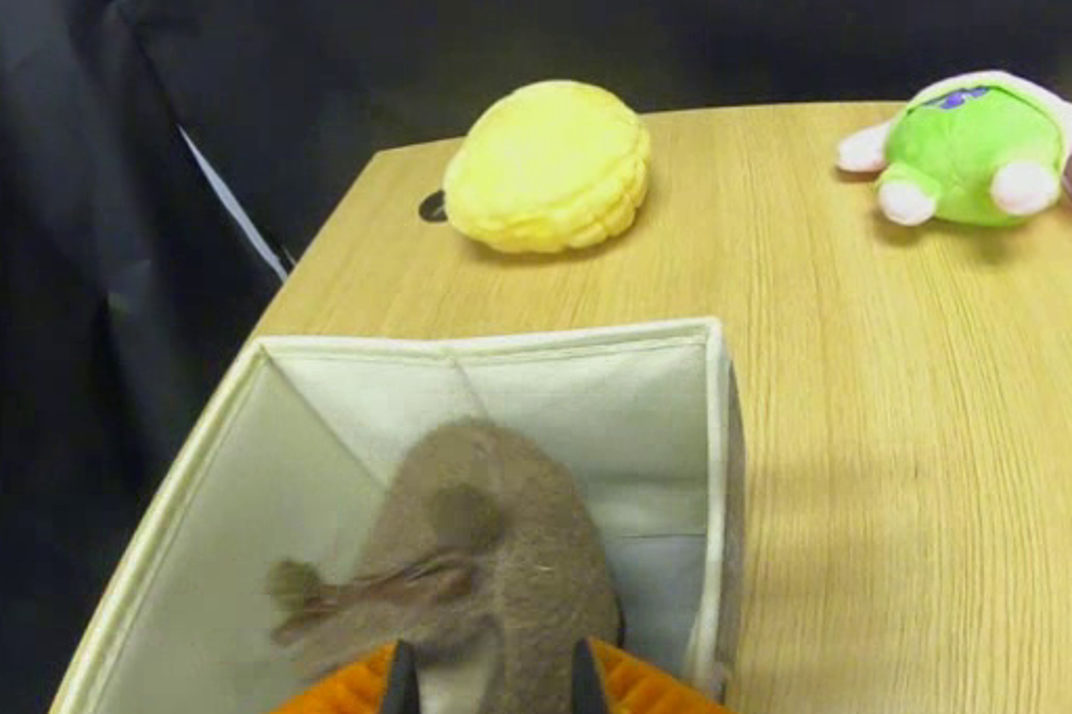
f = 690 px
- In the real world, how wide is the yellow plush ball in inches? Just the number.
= 5.9
